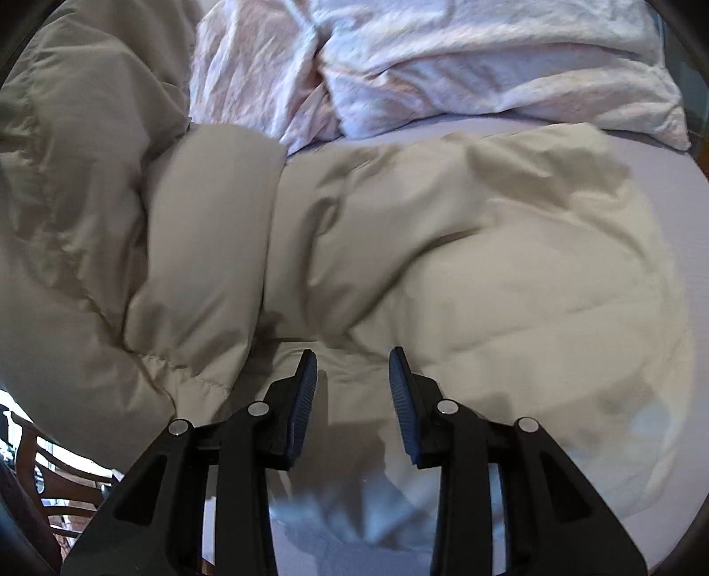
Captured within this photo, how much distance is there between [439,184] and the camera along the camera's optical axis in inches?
4.53

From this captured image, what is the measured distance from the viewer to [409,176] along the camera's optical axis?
12.0 cm

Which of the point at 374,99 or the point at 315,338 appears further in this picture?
the point at 374,99

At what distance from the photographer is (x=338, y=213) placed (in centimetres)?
12.4

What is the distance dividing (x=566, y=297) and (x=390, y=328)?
0.087 m

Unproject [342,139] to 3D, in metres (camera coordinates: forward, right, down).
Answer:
(0.309, -0.015, -0.193)

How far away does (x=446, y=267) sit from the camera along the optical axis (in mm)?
117

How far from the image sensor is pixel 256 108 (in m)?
0.293

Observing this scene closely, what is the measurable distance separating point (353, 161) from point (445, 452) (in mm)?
132

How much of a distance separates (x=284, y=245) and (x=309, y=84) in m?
0.284

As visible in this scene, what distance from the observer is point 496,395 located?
0.312 ft

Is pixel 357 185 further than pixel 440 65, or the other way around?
pixel 440 65

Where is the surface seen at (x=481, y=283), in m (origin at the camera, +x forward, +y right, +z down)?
(0.110, 0.056, -0.004)

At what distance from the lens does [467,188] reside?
0.387 ft

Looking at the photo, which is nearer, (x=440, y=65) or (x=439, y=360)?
(x=439, y=360)

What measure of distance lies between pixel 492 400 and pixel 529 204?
0.356ft

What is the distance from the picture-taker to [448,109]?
0.248m

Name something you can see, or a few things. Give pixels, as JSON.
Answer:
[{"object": "crumpled pink duvet", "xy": [465, 61]}]
